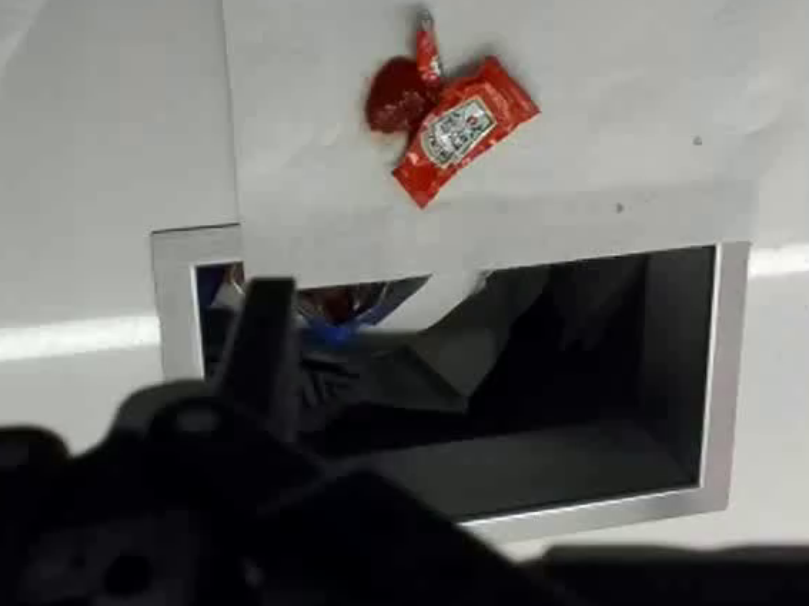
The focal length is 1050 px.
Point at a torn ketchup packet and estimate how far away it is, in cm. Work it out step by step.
Position in the image: (481, 111)
Endpoints: (396, 179), (514, 81)
Apparent span = √((514 − 396)² + (179 − 81)²) = 153 px
True span ≈ 6.8 cm
Distance = focal length × true span ÷ apparent span = 1050 × 6.8 ÷ 153 = 46.7 cm
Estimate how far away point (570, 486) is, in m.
0.569
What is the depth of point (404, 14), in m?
0.455
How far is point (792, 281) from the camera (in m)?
0.536
